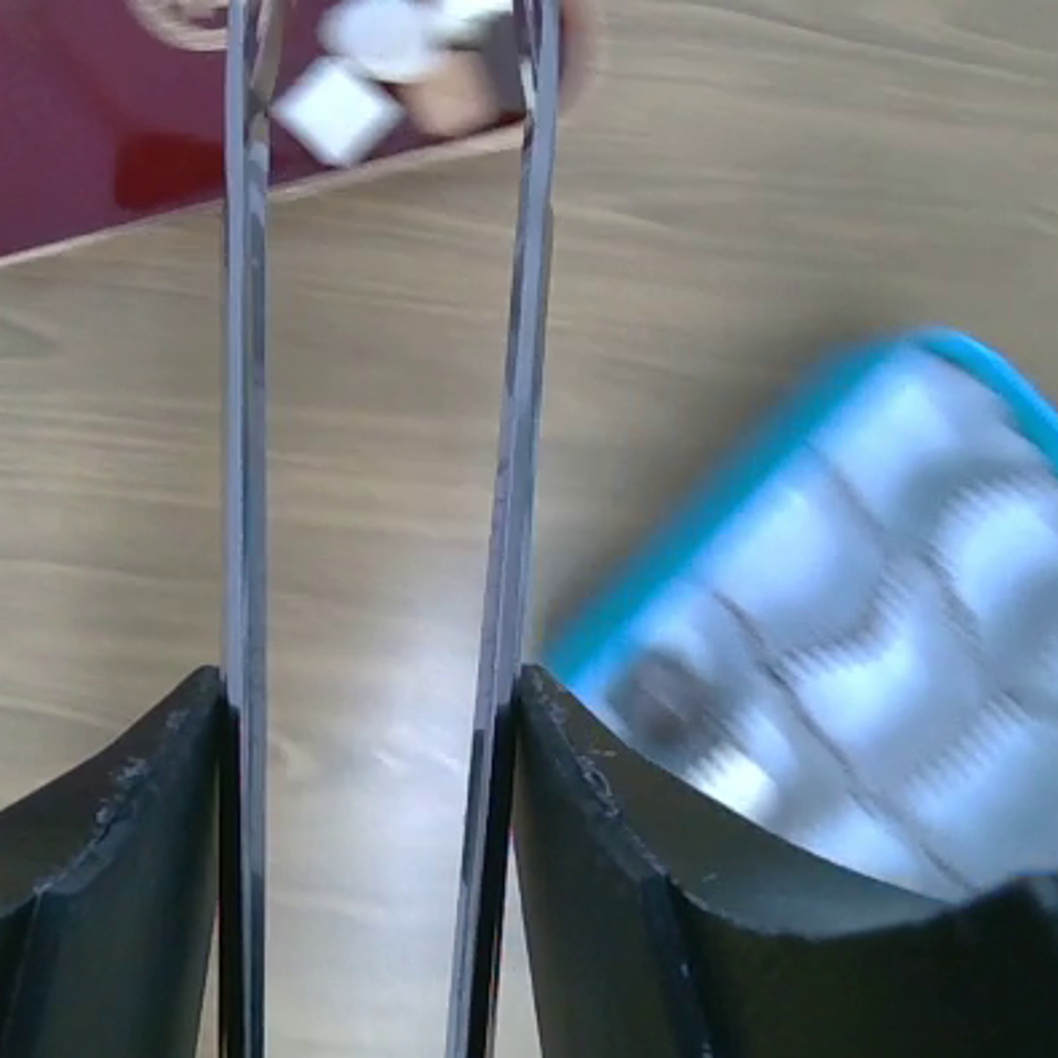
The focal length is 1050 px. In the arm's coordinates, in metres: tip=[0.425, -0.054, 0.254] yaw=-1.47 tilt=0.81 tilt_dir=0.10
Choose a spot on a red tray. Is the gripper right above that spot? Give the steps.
Red tray: pixel (46, 54)
Where the gripper would land: (380, 567)
Error right in the image ≈ -0.116 m
Error up in the image ≈ 0.184 m
Image right, in the arm's axes = (cos(yaw), sin(yaw)) = (cos(-1.47), sin(-1.47)) = (0.101, -0.995)
Image up, in the arm's axes = (-sin(yaw), cos(yaw)) = (0.995, 0.101)
Move = error right * image right + error up * image up = -0.116 * (0.101, -0.995) + 0.184 * (0.995, 0.101) = (0.171, 0.134) m
Goal = tip + move = (0.425, -0.054) + (0.171, 0.134) = (0.596, 0.080) m
Distance to move = sqrt(0.171^2 + 0.134^2) = 0.217 m
Lined up (within 0.02 m)? 0.217 >= 0.02, so no
